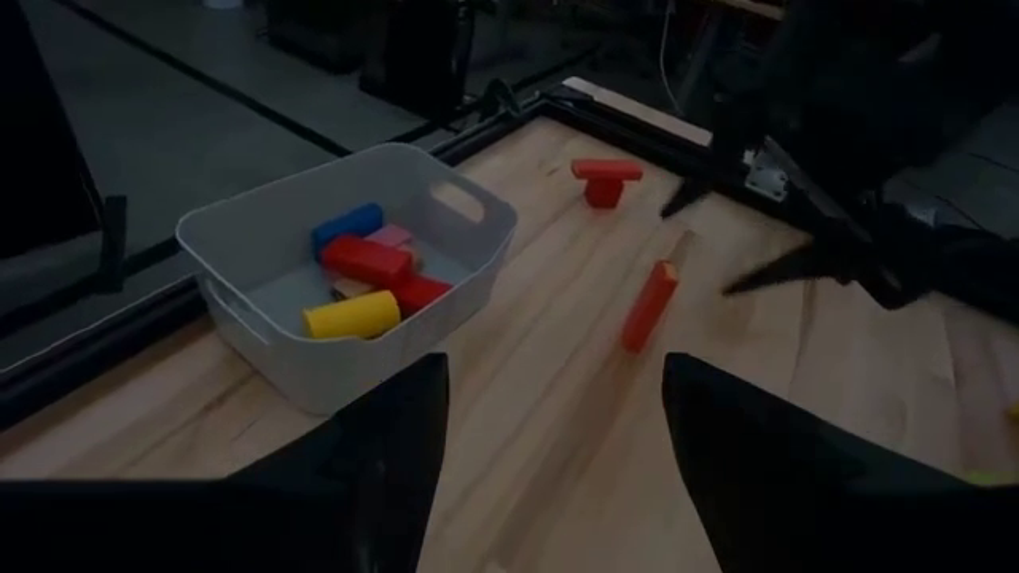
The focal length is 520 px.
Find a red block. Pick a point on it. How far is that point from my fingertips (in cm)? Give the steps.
Where the fingertips would meet: at (561, 381), depth: about 11.0 cm
Red block: at (373, 263), depth: about 38.1 cm
Ahead = object depth - fingertip depth = 38.1 - 11.0 = 27.1 cm
Right of the fingertips: about -11.4 cm
Down from the fingertips: about -4.0 cm
Total distance = sqrt(ahead^2 + right^2 + down^2) = sqrt(27.1^2 + (-11.4)^2 + (-4.0)^2) = 29.7 cm
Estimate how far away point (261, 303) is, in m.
0.372
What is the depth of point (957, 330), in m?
0.535
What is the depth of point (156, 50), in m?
2.490
